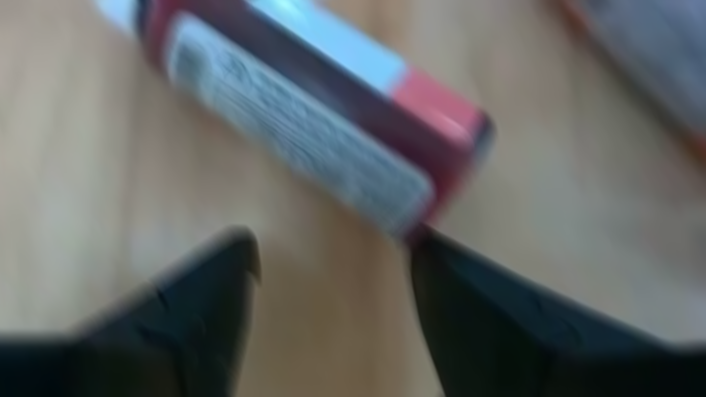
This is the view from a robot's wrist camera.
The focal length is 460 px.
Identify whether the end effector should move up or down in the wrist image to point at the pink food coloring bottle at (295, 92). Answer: Up
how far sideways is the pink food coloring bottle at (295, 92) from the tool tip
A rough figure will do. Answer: 9 mm to the left
